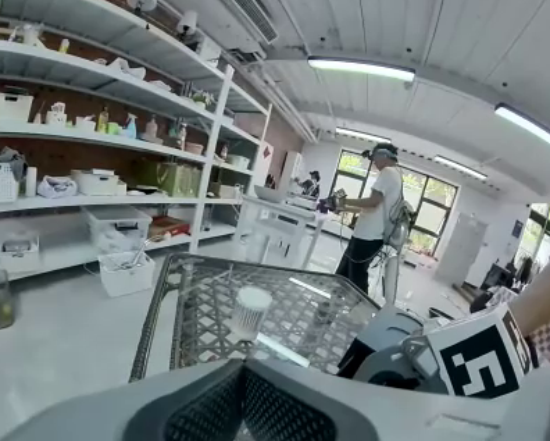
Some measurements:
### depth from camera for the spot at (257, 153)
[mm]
2901mm.

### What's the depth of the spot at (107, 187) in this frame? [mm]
1177mm.

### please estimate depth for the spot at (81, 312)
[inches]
32.7in.

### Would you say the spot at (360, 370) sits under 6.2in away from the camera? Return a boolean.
False

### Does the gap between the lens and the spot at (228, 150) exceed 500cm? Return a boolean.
False

